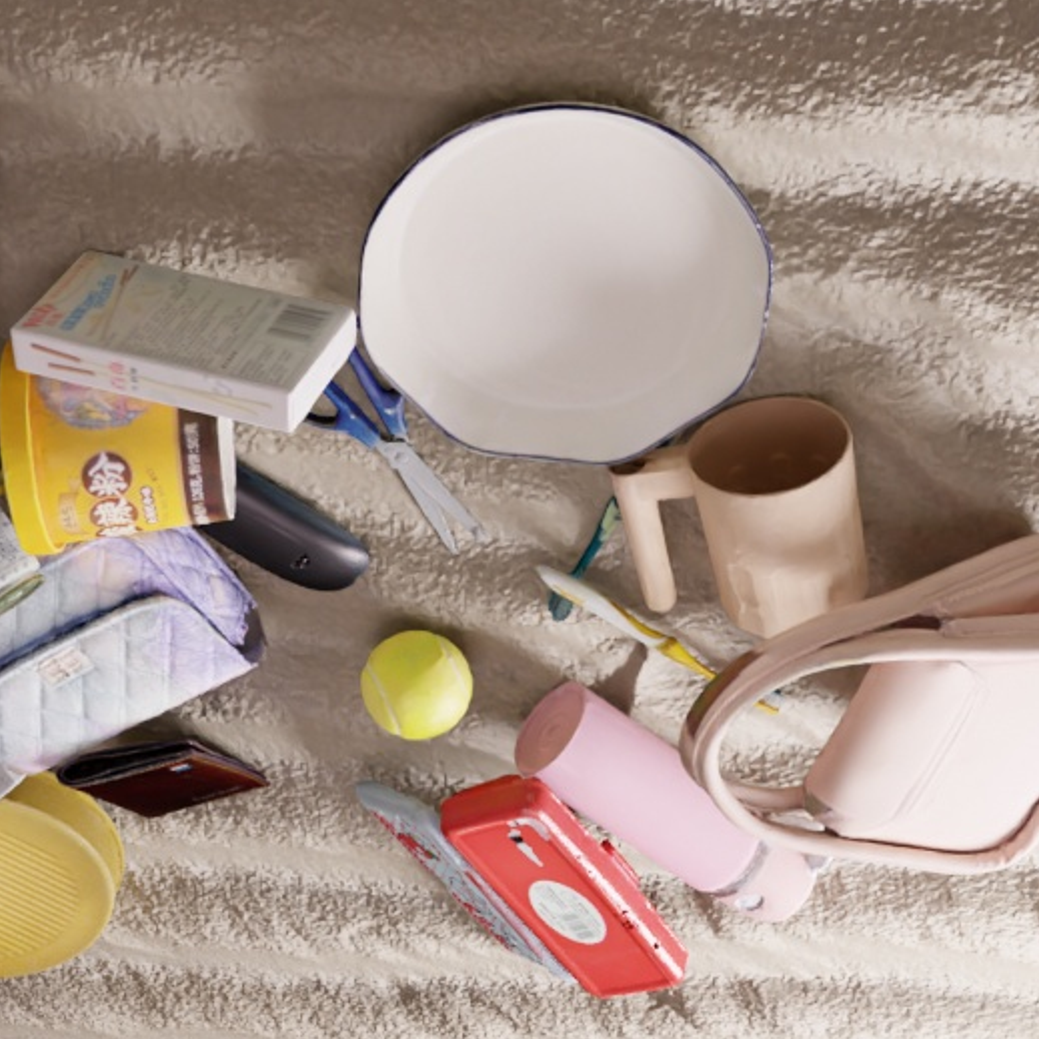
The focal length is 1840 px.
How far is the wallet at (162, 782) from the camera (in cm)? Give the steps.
Edge pixels: (70, 787), (252, 766)
Actual span across the view ≈ 11.7 cm
Apparent span = √((252 − 70)² + (787 − 766)²) = 183 px
Distance from the camera = focal length × actual span ÷ apparent span = 1840 × 11.7 ÷ 183 = 117.6 cm
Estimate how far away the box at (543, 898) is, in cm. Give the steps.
Edge pixels: (357, 785), (680, 982)
Actual span across the view ≈ 23.9 cm
Apparent span = √((680 − 357)² + (982 − 785)²) = 378 px
Distance from the camera = focal length × actual span ÷ apparent span = 1840 × 23.9 ÷ 378 = 116.3 cm
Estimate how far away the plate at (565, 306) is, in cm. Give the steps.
Edge pixels: (358, 285), (772, 285)
Actual span across the view ≈ 20.9 cm
Apparent span = 772 − 358 = 414 px
Distance from the camera = focal length × actual span ÷ apparent span = 1840 × 20.9 ÷ 414 = 92.9 cm
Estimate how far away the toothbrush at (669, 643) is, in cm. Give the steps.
Edge pixels: (538, 577), (779, 709)
Actual span across the view ≈ 15.9 cm
Apparent span = √((779 − 538)² + (709 − 577)²) = 275 px
Distance from the camera = focal length × actual span ÷ apparent span = 1840 × 15.9 ÷ 275 = 106.4 cm
